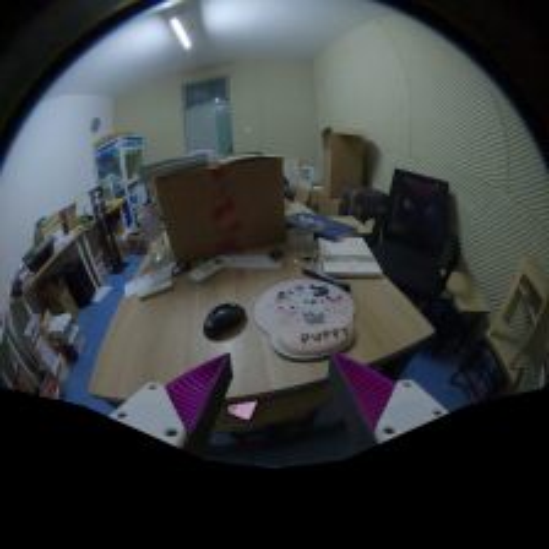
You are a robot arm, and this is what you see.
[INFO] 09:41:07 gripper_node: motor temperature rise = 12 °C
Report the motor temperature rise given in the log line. The motor temperature rise is 12 °C.
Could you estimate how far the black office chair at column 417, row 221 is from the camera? 1201mm
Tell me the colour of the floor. The floor is blue.
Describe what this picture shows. A fisheye view of a cluttered office shows a gripper with purple ridged fingers in front of a wooden desk holding a computer mouse, a puppy-themed mouse pad, papers and a big cardboard box.
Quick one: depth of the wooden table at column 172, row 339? 424mm
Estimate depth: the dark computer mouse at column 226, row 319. 441mm
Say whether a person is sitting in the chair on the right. No, it's empty.
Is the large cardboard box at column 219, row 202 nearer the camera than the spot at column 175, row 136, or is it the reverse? the large cardboard box at column 219, row 202
